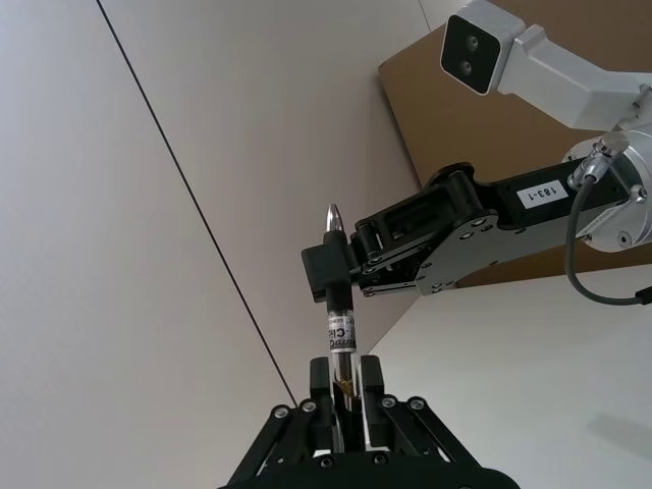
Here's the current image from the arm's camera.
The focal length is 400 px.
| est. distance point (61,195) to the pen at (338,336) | 408 mm |
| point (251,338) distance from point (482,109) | 626 mm |
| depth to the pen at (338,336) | 171 mm |
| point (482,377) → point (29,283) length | 561 mm |
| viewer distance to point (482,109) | 803 mm |
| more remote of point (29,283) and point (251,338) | point (251,338) |
